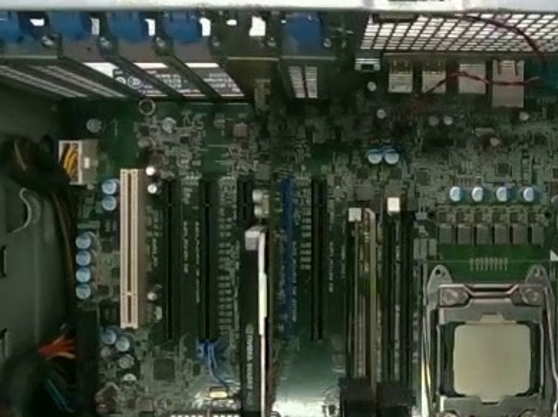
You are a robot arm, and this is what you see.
Between the spot at pixel 3,304 and the spot at pixel 124,40, the one closer to the camera is the spot at pixel 124,40.
Along the camera's viewing axis, the processor at 491,354 is 0.307 meters out.
Measured from the camera, the spot at pixel 168,25 is 0.199 meters away.
The spot at pixel 124,40 and the processor at 491,354 sit about 0.244 meters from each other.
The segment joining the spot at pixel 3,304 and the spot at pixel 168,25 has a length of 0.157 meters.
The spot at pixel 220,298 has a depth from the camera of 0.323 meters.
